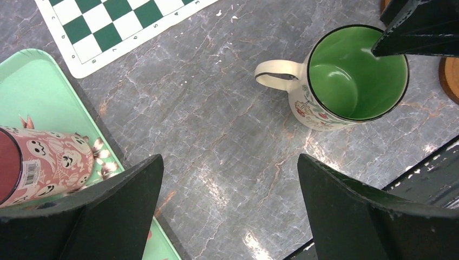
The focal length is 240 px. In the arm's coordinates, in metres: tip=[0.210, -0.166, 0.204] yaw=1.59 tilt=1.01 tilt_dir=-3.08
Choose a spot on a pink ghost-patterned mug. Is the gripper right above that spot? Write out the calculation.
Pink ghost-patterned mug: at (46, 158)
Going straight down, the gripper lands at: (240, 160)
Offset right in the image ≈ -0.212 m
Offset up in the image ≈ 0.002 m
Image right, in the arm's axes = (cos(yaw), sin(yaw)) = (cos(1.59), sin(1.59)) = (-0.019, 1.000)
Image up, in the arm's axes = (-sin(yaw), cos(yaw)) = (-1.000, -0.019)
Move = offset right × image right + offset up × image up = -0.212 × (-0.019, 1.000) + 0.002 × (-1.000, -0.019) = (0.002, -0.212) m
Goal = tip + move = (0.210, -0.166) + (0.002, -0.212) = (0.212, -0.378) m
Length of the move = √(0.002² + (-0.212)²) = 0.212 m
Lined up (within 0.02 m)? 0.212 ≥ 0.02, so no
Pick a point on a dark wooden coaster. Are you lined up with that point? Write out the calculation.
Dark wooden coaster: at (448, 67)
Going straight down, the gripper lands at: (240, 160)
Offset right in the image ≈ 0.294 m
Offset up in the image ≈ 0.128 m
Image right, in the arm's axes = (cos(yaw), sin(yaw)) = (cos(1.59), sin(1.59)) = (-0.019, 1.000)
Image up, in the arm's axes = (-sin(yaw), cos(yaw)) = (-1.000, -0.019)
Move = offset right × image right + offset up × image up = 0.294 × (-0.019, 1.000) + 0.128 × (-1.000, -0.019) = (-0.134, 0.292) m
Goal = tip + move = (0.210, -0.166) + (-0.134, 0.292) = (0.076, 0.126) m
Length of the move = √((-0.134)² + 0.292²) = 0.321 m
Lined up (within 0.02 m)? 0.321 ≥ 0.02, so no
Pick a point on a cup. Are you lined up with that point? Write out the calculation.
Cup: at (346, 86)
Going straight down, the gripper lands at: (240, 160)
Offset right in the image ≈ 0.149 m
Offset up in the image ≈ 0.102 m
Image right, in the arm's axes = (cos(yaw), sin(yaw)) = (cos(1.59), sin(1.59)) = (-0.019, 1.000)
Image up, in the arm's axes = (-sin(yaw), cos(yaw)) = (-1.000, -0.019)
Move = offset right × image right + offset up × image up = 0.149 × (-0.019, 1.000) + 0.102 × (-1.000, -0.019) = (-0.105, 0.147) m
Goal = tip + move = (0.210, -0.166) + (-0.105, 0.147) = (0.105, -0.019) m
Length of the move = √((-0.105)² + 0.147²) = 0.181 m
Lined up (within 0.02 m)? 0.181 ≥ 0.02, so no
